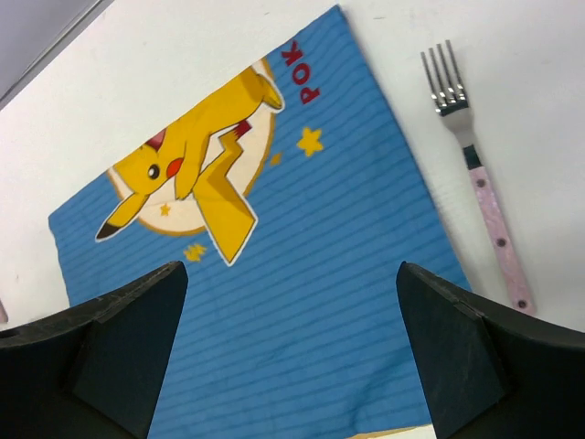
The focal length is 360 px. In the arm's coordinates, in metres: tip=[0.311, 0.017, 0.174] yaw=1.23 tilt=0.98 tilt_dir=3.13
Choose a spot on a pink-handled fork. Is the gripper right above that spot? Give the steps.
Pink-handled fork: pixel (482, 187)
Spot straight below the gripper: (383, 250)
Offset right in the picture ≈ 0.075 m
Offset up in the picture ≈ 0.049 m
Picture right, in the arm's axes = (cos(yaw), sin(yaw)) = (cos(1.23), sin(1.23)) = (0.334, 0.942)
Picture up, in the arm's axes = (-sin(yaw), cos(yaw)) = (-0.942, 0.334)
Move = offset right * picture right + offset up * picture up = 0.075 * (0.334, 0.942) + 0.049 * (-0.942, 0.334) = (-0.021, 0.087) m
Target = tip + move = (0.311, 0.017) + (-0.021, 0.087) = (0.290, 0.104) m
Length of the move = sqrt((-0.021)^2 + 0.087^2) = 0.089 m
Lined up (within 0.02 m)? 0.089 >= 0.02, so no
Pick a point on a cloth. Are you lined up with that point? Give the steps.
Cloth: pixel (302, 274)
Spot straight below the gripper: (383, 250)
Offset right in the picture ≈ -0.076 m
Offset up in the picture ≈ -0.023 m
Picture right, in the arm's axes = (cos(yaw), sin(yaw)) = (cos(1.23), sin(1.23)) = (0.334, 0.942)
Picture up, in the arm's axes = (-sin(yaw), cos(yaw)) = (-0.942, 0.334)
Move = offset right * picture right + offset up * picture up = -0.076 * (0.334, 0.942) + (-0.023) * (-0.942, 0.334) = (-0.004, -0.079) m
Target = tip + move = (0.311, 0.017) + (-0.004, -0.079) = (0.307, -0.062) m
Length of the move = sqrt((-0.004)^2 + (-0.079)^2) = 0.079 m
Lined up (within 0.02 m)? 0.079 >= 0.02, so no
